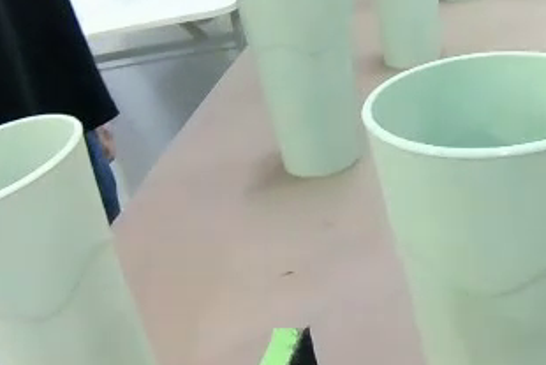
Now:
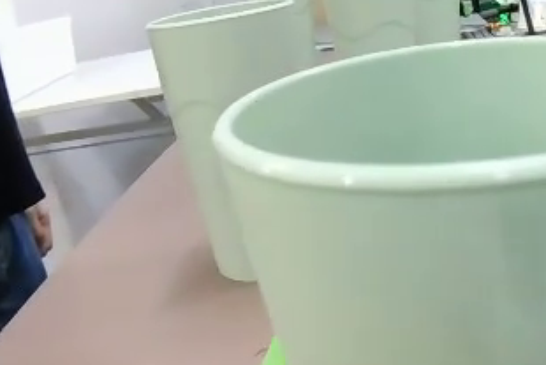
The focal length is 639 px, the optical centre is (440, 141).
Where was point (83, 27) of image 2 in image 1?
out of view
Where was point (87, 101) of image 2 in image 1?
[139, 25]
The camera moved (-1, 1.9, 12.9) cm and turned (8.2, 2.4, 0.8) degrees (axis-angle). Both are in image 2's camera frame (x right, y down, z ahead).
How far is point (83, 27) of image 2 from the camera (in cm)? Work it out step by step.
Match in image 1: out of view, so can't triangulate
Depth ≈ 205.2 cm
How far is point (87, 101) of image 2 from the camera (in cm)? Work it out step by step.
Match in image 1: (139, 25)
Lens distortion: too large to triangulate
Depth ≈ 108.7 cm
